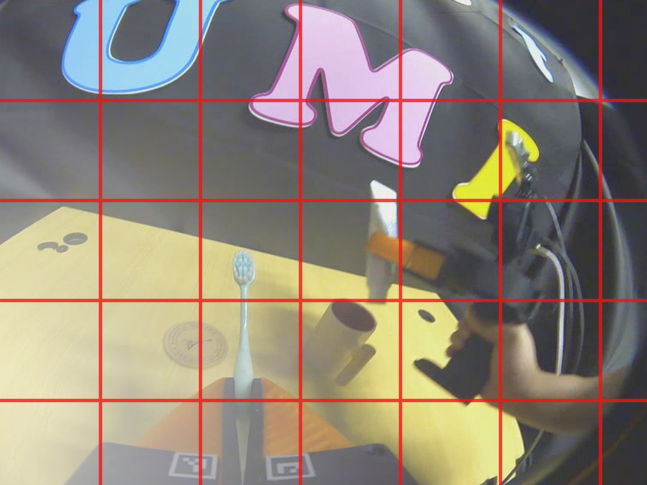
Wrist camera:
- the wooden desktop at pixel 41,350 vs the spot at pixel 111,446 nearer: spot at pixel 111,446
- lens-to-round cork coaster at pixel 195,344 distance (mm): 308
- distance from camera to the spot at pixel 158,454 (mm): 46
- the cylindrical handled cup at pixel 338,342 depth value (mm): 338
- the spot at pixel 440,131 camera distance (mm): 520
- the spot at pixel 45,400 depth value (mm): 119
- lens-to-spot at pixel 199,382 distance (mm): 257
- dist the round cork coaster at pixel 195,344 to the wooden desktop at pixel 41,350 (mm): 211
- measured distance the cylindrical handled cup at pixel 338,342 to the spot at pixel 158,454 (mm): 308
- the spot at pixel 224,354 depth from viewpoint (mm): 316
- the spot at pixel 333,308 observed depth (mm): 386
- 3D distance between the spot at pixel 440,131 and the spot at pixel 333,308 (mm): 475
